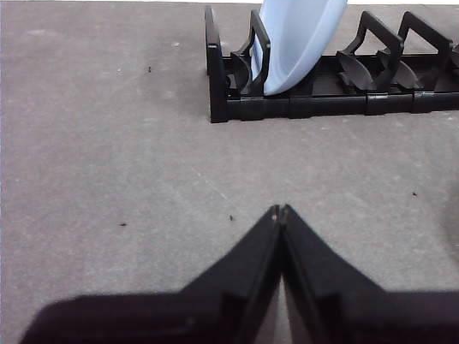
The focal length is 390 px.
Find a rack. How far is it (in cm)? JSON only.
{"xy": [389, 80], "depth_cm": 40.9}
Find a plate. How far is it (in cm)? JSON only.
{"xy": [303, 8], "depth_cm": 41.6}
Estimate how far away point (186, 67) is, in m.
0.476
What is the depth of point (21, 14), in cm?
58.0
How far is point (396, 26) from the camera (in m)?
0.663
